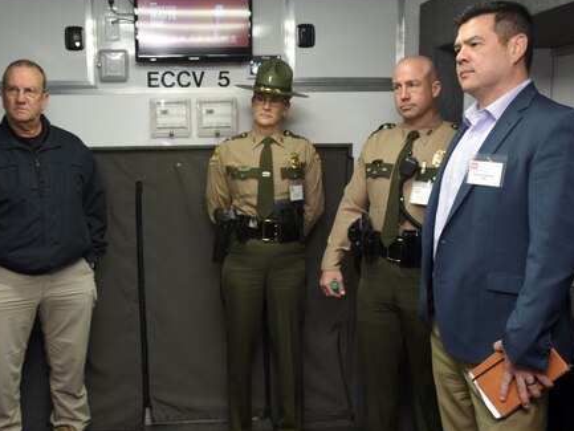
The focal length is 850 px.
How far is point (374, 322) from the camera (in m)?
3.341
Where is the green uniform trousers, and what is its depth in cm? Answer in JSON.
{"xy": [385, 360], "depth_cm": 337.9}
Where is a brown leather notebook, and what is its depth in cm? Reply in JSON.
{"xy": [497, 373], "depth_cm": 225.2}
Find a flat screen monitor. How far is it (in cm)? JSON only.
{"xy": [192, 24], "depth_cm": 382.8}
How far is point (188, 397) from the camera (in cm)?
407.2
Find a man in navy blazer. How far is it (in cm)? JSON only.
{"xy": [511, 313], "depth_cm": 222.8}
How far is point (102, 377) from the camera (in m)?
4.043
